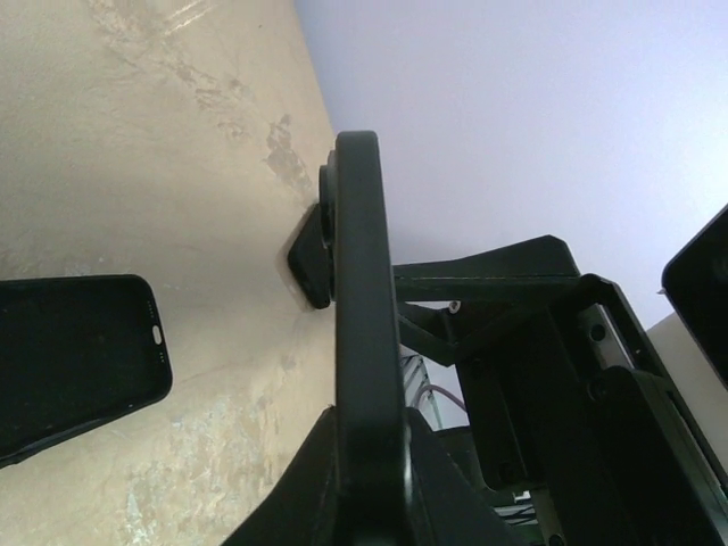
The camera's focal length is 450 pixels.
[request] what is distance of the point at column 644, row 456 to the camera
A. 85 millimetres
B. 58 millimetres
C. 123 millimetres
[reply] C
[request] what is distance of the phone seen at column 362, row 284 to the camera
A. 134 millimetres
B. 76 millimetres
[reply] B
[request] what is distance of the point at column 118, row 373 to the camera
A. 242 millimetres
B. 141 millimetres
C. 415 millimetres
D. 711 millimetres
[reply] A
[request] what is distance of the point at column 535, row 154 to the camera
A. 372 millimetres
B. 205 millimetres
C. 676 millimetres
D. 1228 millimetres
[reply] C
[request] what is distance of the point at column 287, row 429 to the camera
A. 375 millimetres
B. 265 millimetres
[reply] A
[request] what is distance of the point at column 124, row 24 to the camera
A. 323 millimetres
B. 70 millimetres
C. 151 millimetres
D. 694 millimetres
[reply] A
